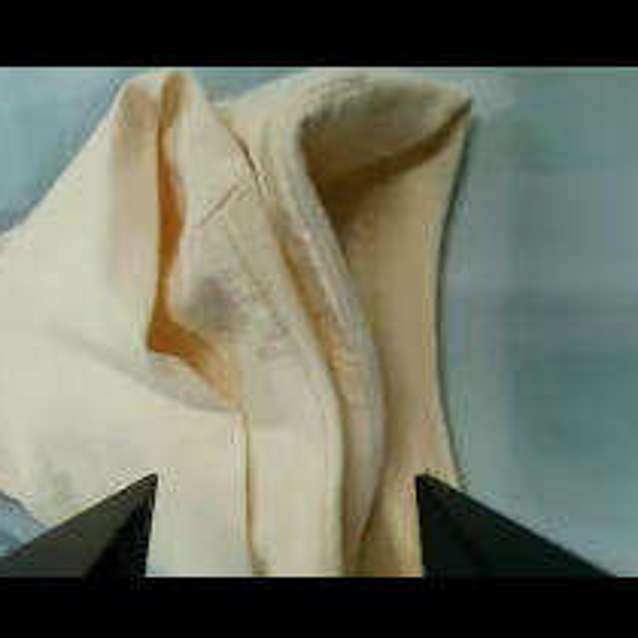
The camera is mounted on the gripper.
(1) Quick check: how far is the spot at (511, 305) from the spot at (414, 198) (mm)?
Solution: roughly 39 mm
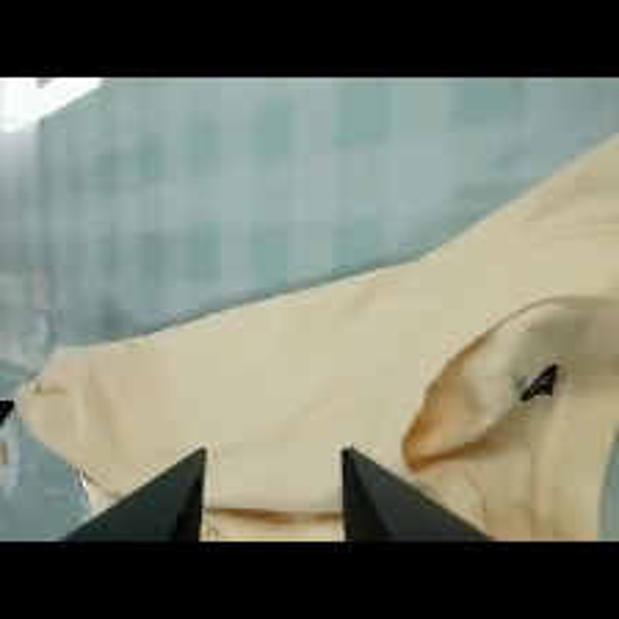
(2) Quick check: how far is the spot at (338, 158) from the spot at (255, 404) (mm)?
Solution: roughly 164 mm
